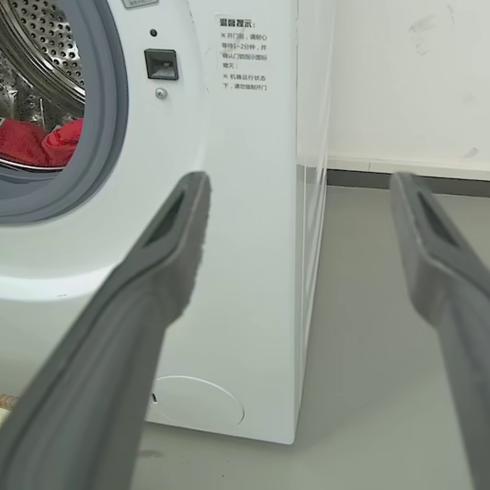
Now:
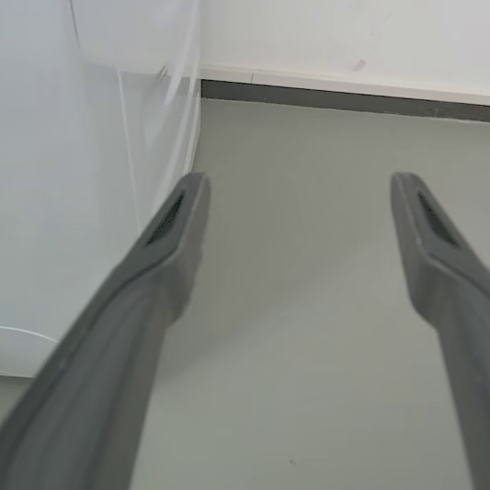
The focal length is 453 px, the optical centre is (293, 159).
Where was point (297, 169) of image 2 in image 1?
hidden
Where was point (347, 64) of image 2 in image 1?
[460, 153]
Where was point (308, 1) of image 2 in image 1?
[422, 98]
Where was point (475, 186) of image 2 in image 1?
out of view
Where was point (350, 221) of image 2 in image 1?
hidden
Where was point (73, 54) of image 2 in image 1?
[292, 166]
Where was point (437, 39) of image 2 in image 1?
out of view
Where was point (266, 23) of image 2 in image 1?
[383, 119]
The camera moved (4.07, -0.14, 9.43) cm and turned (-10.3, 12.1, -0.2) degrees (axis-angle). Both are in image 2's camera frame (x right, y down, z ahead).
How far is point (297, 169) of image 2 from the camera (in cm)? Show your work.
Same point in image 1: hidden, so can't triangulate
Depth by eye ≈ 81.5 cm
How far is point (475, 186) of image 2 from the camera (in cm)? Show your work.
Same point in image 1: out of view, so can't triangulate
Depth by eye ≈ 82.9 cm
